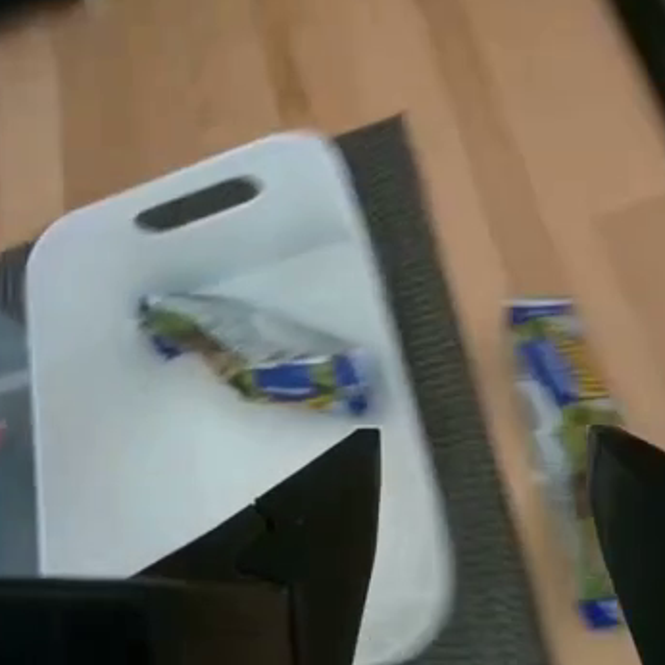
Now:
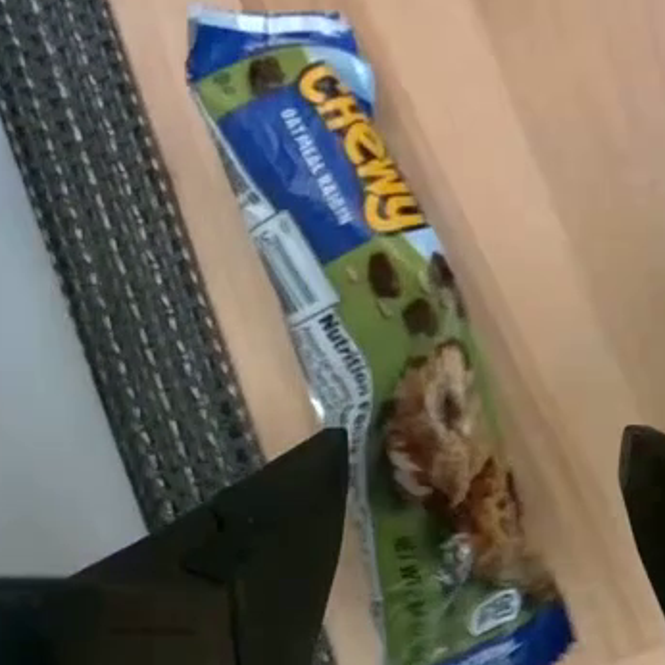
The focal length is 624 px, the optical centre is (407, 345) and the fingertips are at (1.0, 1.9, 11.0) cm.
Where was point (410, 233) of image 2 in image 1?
[598, 399]
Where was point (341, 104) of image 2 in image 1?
[569, 342]
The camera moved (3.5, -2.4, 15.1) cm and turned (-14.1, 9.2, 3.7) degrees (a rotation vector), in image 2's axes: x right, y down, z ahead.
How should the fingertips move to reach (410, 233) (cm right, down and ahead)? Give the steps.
Same point in image 1: (598, 399)
Lens distortion: small
Corrected for the turn = (598, 399) rotated by (14.1, -9.2, -3.7) degrees = (492, 236)
Parallax in x = 492 - 410 = 82 px
Pixels from centre = 492 - 407 = 85 px
Depth = (focal length * move right - pixels from centre * move ahead) / parallax = (624 * 3.5 - 85 * 15.1) / 82 = (2184 - 1283.5) / 82 = 900.5 / 82 = 11.0 cm
Right of the camera = (x - centre x) * depth / focal length = (410 - 407) * 11.0 / 624 = 0.1 cm
Down from the camera = (y - centre y) * depth / focal length = (233 - 345) * 11.0 / 624 = -2.0 cm
Offset = (right, down, depth) - fingertips = (0.1, -2.0, 11.0) - (1.0, 1.9, 11.0) = (-0.9, -3.9, 0.0) cm
Would the fingertips close on that exact spot? no
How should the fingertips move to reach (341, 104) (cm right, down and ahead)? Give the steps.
Same point in image 1: (569, 342)
Lens distortion: small
Corrected for the turn = (569, 342) rotated by (14.1, -9.2, -3.7) degrees = (463, 180)
Parallax in x = 463 - 341 = 122 px
Pixels from centre = 463 - 407 = 56 px
Depth = (focal length * move right - pixels from centre * move ahead) / parallax = (624 * 3.5 - 56 * 15.1) / 122 = (2184 - 845.6) / 122 = 1338.4 / 122 = 11.0 cm
Right of the camera = (x - centre x) * depth / focal length = (341 - 407) * 11.0 / 624 = -1.2 cm
Down from the camera = (y - centre y) * depth / focal length = (104 - 345) * 11.0 / 624 = -4.2 cm
Offset = (right, down, depth) - fingertips = (-1.2, -4.2, 11.0) - (1.0, 1.9, 11.0) = (-2.2, -6.1, 0.0) cm
Would the fingertips close on that exact spot? no
